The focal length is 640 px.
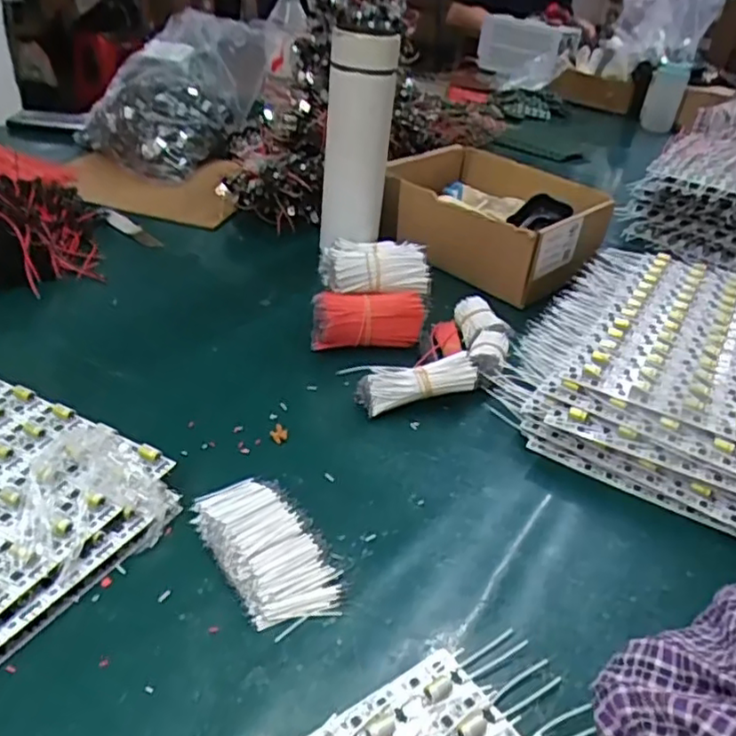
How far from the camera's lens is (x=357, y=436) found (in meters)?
0.470

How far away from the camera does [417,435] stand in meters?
0.475

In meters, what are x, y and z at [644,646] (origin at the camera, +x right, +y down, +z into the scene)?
(0.123, 0.124, 0.287)

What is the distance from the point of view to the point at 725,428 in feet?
1.396

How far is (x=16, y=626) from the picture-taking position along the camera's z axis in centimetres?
30.2

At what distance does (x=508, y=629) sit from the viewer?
0.341 meters

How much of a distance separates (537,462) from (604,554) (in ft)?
0.282

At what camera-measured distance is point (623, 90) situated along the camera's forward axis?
1.641m

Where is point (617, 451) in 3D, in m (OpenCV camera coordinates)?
(0.172, 0.057, 0.443)

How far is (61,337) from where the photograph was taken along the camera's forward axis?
546 millimetres

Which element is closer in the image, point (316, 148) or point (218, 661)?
point (218, 661)

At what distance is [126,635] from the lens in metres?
0.314

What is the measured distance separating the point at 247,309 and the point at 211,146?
46.1 centimetres

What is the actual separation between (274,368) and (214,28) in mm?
678

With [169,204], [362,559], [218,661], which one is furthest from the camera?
[169,204]

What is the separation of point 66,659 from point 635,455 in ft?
1.174

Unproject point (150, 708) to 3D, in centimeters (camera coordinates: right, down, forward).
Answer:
(-9.7, 15.1, 28.6)

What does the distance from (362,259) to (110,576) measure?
32.9cm

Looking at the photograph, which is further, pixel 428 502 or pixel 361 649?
pixel 428 502

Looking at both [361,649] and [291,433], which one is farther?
[291,433]

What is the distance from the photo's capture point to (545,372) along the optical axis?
0.489 m

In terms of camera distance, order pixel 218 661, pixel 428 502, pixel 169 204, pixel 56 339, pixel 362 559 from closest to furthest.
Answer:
pixel 218 661 → pixel 362 559 → pixel 428 502 → pixel 56 339 → pixel 169 204

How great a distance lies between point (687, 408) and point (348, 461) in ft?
0.766
